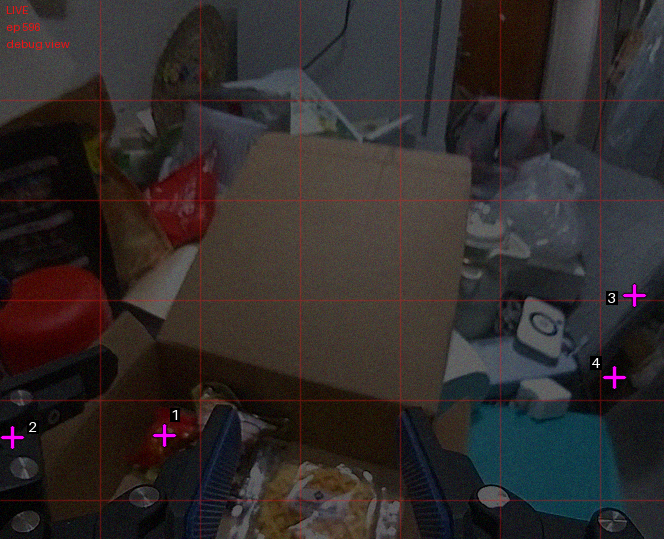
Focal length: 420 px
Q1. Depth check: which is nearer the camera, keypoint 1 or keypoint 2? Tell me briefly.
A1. keypoint 2

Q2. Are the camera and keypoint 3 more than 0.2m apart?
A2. Yes

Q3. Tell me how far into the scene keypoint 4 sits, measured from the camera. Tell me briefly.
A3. 0.908m, roughly.

